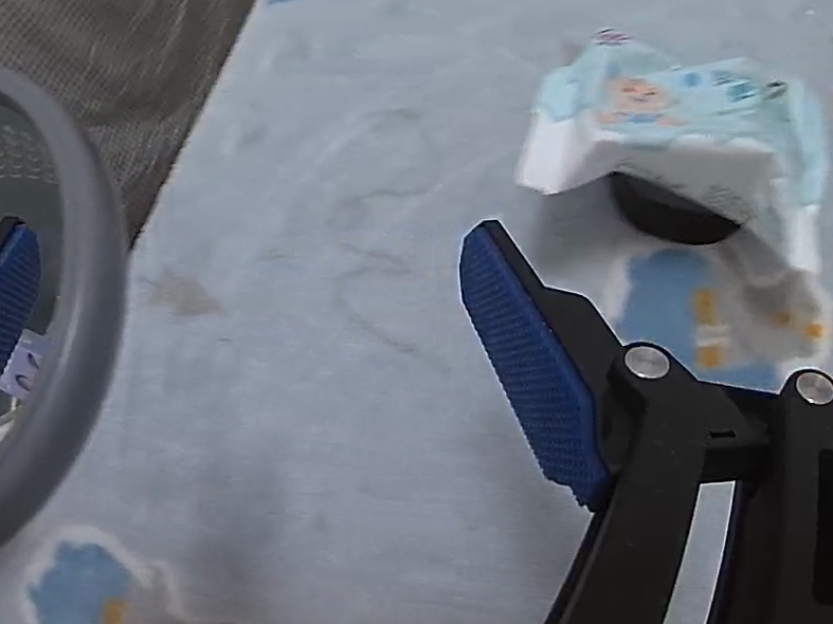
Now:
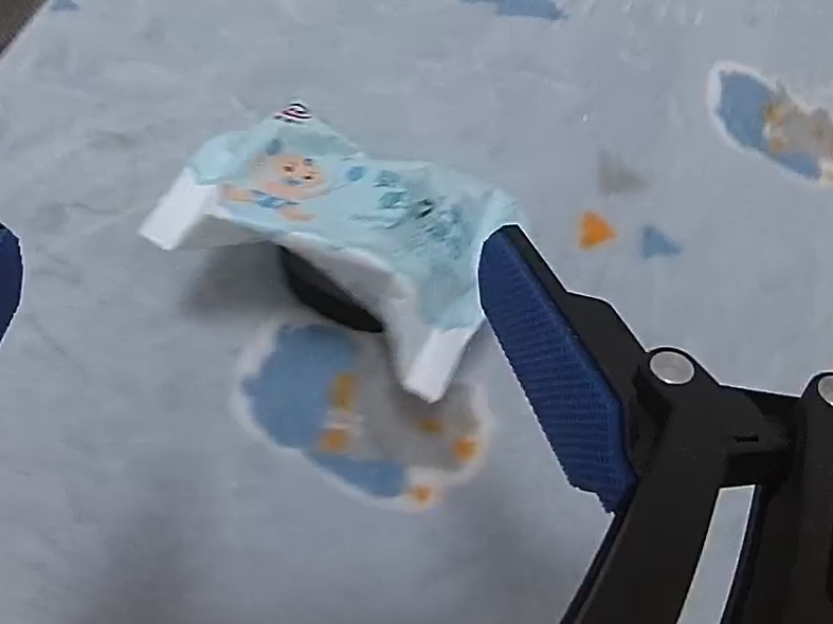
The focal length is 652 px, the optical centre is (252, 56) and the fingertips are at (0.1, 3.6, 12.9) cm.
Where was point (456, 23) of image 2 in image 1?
out of view
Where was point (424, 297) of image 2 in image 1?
[791, 176]
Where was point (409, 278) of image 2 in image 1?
[783, 156]
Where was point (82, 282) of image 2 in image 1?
[411, 272]
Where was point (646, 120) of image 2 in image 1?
out of view
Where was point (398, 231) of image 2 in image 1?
[761, 116]
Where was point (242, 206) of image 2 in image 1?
[622, 126]
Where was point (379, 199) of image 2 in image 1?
[728, 94]
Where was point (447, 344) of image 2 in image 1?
[806, 221]
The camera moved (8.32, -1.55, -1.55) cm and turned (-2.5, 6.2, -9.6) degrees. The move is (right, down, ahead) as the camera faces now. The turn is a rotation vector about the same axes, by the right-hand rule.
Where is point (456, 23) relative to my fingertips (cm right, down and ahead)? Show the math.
In image 1: out of view, so can't triangulate
Depth by eye ≈ 29.0 cm
Right of the camera ≈ 9.4 cm
Down from the camera ≈ -1.5 cm
From the fingertips = (right, down, depth) - fingertips = (9.4, -1.5, 29.0) - (0.1, 3.6, 12.9) = (9.3, -5.1, 16.1) cm
If I closed now, would that point be between the fingertips? no
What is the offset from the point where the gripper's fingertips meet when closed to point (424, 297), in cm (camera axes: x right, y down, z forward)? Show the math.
In image 1: (791, 176)
Lens distortion: too large to triangulate
Depth by eye ≈ 16.4 cm
Right of the camera ≈ 4.7 cm
Down from the camera ≈ 6.5 cm
From the fingertips = (right, down, depth) - fingertips = (4.7, 6.5, 16.4) - (0.1, 3.6, 12.9) = (4.6, 2.9, 3.5) cm
If I closed now, would that point be between the fingertips? no
